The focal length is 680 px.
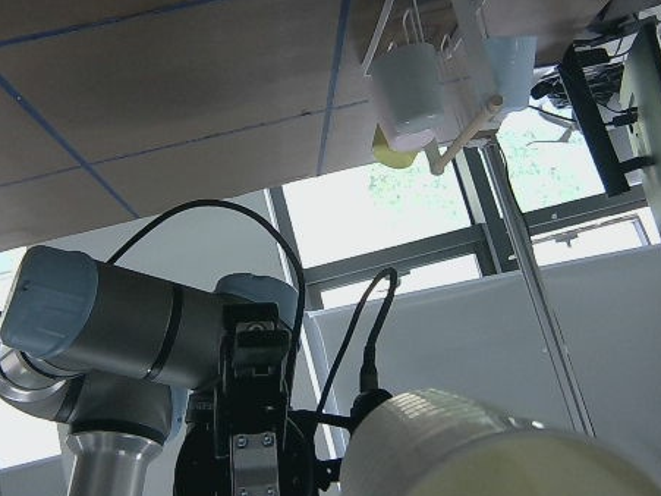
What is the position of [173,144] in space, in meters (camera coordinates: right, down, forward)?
(-0.247, -0.163, 1.059)

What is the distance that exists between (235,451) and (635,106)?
107.1 cm

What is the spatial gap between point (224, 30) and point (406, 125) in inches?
9.06

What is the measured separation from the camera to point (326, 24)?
80.6cm

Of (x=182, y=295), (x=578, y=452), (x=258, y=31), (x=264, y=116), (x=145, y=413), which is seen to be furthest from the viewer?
(x=264, y=116)

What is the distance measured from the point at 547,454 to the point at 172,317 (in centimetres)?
33.7

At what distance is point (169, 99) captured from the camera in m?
0.890

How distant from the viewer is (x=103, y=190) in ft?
3.884

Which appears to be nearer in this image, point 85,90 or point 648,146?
point 85,90

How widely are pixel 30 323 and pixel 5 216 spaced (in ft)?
2.779

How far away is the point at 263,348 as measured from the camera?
0.358 m

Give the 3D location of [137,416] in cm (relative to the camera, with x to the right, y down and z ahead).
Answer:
(-17.7, 15.3, 62.5)

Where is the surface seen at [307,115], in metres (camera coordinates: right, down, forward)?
(-0.038, -0.214, 1.091)

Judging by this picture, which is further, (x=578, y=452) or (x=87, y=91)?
(x=87, y=91)

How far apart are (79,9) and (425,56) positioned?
36.2 cm

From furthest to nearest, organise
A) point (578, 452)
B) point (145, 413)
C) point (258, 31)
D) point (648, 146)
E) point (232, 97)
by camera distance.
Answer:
point (648, 146)
point (232, 97)
point (258, 31)
point (145, 413)
point (578, 452)

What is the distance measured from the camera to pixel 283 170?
137.0 cm

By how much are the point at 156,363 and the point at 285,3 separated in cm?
43.9

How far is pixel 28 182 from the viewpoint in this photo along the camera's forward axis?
1.055m

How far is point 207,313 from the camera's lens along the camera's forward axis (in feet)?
1.624

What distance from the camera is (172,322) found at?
47.7cm

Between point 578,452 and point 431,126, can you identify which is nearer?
point 578,452

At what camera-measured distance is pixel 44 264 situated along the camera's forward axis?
1.448ft
